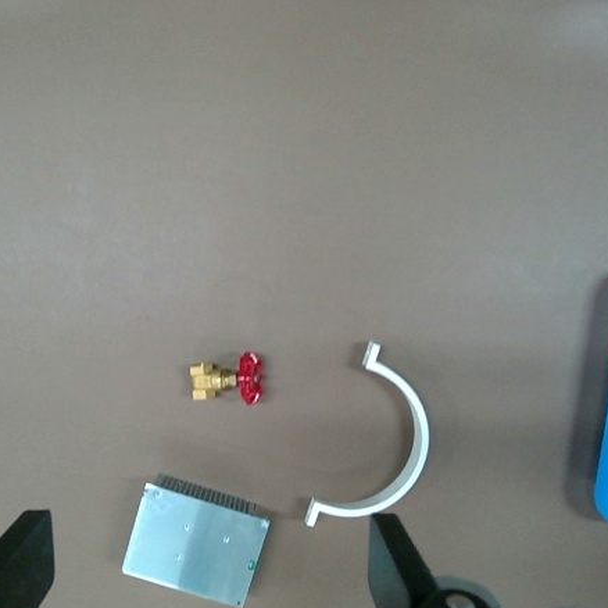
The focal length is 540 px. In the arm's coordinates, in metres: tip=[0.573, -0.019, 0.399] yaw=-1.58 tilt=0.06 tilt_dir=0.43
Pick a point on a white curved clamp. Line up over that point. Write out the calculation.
White curved clamp: at (346, 510)
Where the gripper would land: (244, 391)
Error right in the picture ≈ 0.101 m
Error up in the picture ≈ -0.126 m
Picture right, in the arm's axes = (cos(yaw), sin(yaw)) = (cos(-1.58), sin(-1.58)) = (-0.009, -1.000)
Picture up, in the arm's axes = (-sin(yaw), cos(yaw)) = (1.000, -0.009)
Move = error right × picture right + error up × picture up = 0.101 × (-0.009, -1.000) + (-0.126) × (1.000, -0.009) = (-0.127, -0.100) m
New position = tip + move = (0.573, -0.019) + (-0.127, -0.100) = (0.446, -0.119) m
Distance to move = √((-0.127)² + (-0.100)²) = 0.162 m
Lined up already (within 0.02 m)? 0.162 ≥ 0.02, so no
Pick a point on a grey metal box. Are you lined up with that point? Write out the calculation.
Grey metal box: at (199, 537)
Where the gripper would land: (244, 391)
Error right in the picture ≈ -0.049 m
Error up in the picture ≈ -0.149 m
Picture right, in the arm's axes = (cos(yaw), sin(yaw)) = (cos(-1.58), sin(-1.58)) = (-0.009, -1.000)
Picture up, in the arm's axes = (-sin(yaw), cos(yaw)) = (1.000, -0.009)
Move = error right × picture right + error up × picture up = -0.049 × (-0.009, -1.000) + (-0.149) × (1.000, -0.009) = (-0.149, 0.050) m
New position = tip + move = (0.573, -0.019) + (-0.149, 0.050) = (0.424, 0.031) m
Distance to move = √((-0.149)² + 0.050²) = 0.157 m
Lined up (within 0.02 m)? 0.157 ≥ 0.02, so no
